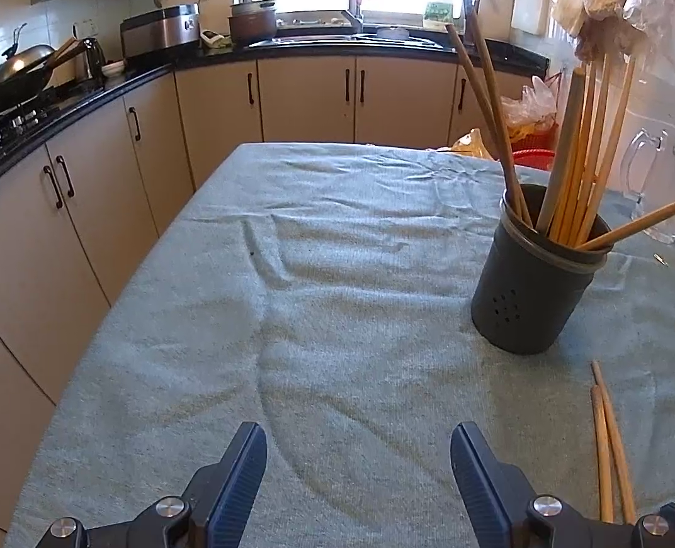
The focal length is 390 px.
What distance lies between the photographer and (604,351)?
0.849 feet

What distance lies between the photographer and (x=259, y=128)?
4.849 feet

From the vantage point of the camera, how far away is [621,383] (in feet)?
0.764

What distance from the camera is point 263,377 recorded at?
0.244m

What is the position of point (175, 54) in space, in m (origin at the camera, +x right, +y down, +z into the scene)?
(-0.656, -0.910, 1.291)

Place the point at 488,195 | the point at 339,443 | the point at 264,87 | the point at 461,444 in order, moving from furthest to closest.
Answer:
the point at 264,87 > the point at 488,195 > the point at 339,443 > the point at 461,444

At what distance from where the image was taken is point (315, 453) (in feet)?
0.665

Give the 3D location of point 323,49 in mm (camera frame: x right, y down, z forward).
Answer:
(-62, -829, 1250)

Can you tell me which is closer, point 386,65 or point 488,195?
point 488,195

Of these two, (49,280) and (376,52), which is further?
(376,52)

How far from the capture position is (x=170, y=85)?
1.324 metres

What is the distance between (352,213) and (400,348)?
0.598 feet

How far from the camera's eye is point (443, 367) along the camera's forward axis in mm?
251

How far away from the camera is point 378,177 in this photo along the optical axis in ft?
1.551

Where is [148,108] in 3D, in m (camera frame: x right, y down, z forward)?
(-0.684, -0.623, 1.204)

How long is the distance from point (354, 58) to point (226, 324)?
1295mm

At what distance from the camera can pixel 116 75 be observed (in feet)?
4.166

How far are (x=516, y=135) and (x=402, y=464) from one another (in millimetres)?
1231

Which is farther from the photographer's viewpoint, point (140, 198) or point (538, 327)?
point (140, 198)

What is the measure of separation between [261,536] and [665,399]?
31.4 cm

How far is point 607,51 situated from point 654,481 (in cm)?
107.6

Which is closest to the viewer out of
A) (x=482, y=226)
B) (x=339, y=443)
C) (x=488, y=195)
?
(x=339, y=443)

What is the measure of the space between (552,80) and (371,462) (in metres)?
1.430
